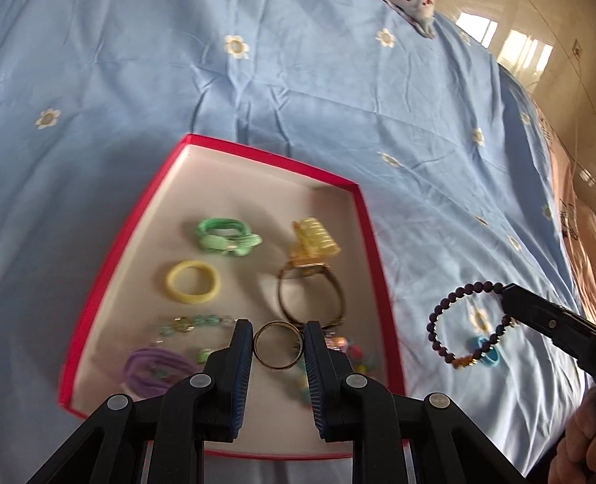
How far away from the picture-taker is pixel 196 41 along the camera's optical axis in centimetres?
32.9

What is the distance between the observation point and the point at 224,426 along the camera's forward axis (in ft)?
0.200

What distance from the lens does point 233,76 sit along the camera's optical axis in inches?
14.64

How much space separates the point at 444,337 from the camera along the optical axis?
234 millimetres

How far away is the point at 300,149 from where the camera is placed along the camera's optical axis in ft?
1.206

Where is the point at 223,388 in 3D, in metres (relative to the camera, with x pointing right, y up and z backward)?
(-0.021, -0.043, -0.071)

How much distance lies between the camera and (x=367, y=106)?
48.1 cm

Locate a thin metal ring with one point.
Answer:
(277,348)

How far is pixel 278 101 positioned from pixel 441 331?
1.342ft

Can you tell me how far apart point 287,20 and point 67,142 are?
16.01 inches

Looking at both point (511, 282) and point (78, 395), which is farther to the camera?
point (511, 282)

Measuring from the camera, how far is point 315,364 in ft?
0.284

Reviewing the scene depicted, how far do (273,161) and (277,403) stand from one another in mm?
247

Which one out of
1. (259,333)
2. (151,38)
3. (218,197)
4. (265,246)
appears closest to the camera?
(259,333)

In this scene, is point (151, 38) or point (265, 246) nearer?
point (265, 246)

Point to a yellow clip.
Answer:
(315,237)

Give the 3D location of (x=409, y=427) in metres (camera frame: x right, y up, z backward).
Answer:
(0.033, -0.052, -0.062)

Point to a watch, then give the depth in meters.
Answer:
(311, 295), 0.222 meters

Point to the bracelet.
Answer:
(467,322)

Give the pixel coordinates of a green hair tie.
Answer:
(226, 235)

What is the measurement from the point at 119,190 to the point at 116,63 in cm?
26.1

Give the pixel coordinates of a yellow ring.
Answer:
(192,281)

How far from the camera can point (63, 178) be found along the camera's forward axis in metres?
0.224
